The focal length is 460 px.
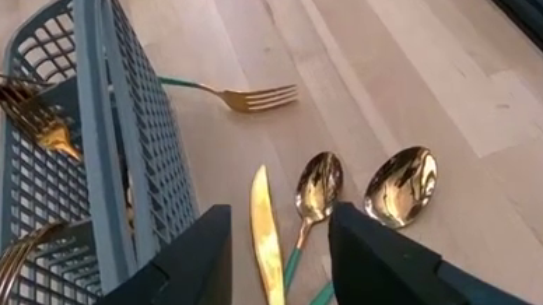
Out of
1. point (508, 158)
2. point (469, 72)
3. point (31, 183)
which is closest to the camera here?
point (31, 183)

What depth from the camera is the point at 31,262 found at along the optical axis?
249 millimetres

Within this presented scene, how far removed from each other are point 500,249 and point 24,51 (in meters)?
0.363

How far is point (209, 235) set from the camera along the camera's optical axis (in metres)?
0.086

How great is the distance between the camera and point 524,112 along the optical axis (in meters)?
0.377

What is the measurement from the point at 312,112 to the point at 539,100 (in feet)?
0.586

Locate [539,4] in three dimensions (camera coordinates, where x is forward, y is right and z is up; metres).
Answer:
(0.413, 0.230, 0.127)

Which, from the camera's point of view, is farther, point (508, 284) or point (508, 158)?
point (508, 158)

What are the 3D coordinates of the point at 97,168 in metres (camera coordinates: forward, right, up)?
(0.166, -0.065, -0.006)

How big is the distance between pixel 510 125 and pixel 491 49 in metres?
0.080

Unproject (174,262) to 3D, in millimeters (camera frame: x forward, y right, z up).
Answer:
(73, -16, -18)

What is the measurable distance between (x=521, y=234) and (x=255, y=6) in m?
0.327

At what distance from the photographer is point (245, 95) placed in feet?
1.358

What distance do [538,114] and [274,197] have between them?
0.708 ft

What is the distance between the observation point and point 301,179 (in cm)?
35.9

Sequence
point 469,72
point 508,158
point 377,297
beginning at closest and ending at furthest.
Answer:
point 377,297 → point 508,158 → point 469,72

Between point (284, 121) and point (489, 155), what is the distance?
0.163 m

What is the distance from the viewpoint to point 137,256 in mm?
173

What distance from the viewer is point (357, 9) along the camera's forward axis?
0.464m

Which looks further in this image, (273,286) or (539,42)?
(539,42)

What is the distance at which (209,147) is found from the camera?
0.403 m

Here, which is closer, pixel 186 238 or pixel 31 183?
pixel 186 238

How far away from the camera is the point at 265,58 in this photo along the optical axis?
448 mm
